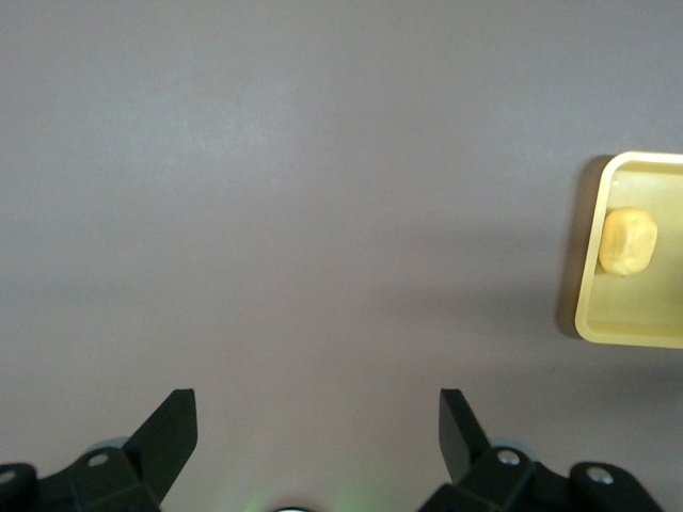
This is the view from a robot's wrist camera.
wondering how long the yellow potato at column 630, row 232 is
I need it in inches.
3.6 inches
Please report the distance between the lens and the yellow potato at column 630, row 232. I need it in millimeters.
532 millimeters
